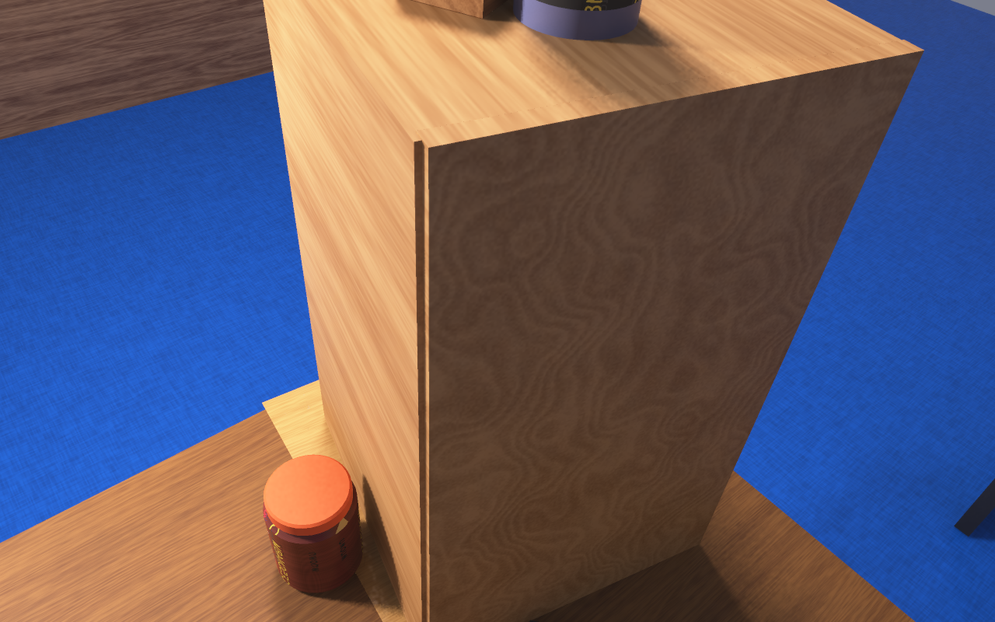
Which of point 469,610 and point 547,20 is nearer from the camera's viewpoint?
point 547,20

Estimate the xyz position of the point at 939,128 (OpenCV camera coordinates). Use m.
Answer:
(1.852, -0.764, 3.221)

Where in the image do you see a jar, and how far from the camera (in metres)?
(313, 522), 0.612 metres

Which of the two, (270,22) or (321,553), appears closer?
(270,22)

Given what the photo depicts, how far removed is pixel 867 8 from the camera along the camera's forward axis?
417.5cm

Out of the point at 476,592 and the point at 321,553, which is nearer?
the point at 476,592

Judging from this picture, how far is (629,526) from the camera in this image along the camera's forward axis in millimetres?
638

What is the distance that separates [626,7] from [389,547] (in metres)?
0.467

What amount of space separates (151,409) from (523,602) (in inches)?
60.58

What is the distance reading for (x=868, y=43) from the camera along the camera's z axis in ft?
1.335

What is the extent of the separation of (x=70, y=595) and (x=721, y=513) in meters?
0.605

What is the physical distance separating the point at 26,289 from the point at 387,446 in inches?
82.22

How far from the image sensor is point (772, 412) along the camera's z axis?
2.018 metres

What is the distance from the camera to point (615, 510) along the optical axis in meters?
0.604

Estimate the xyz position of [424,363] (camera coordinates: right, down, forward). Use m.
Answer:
(-0.038, 0.027, 0.397)

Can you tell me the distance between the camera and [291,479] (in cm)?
64.0

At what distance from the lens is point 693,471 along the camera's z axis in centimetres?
62.3

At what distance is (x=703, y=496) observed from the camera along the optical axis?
66.7 centimetres
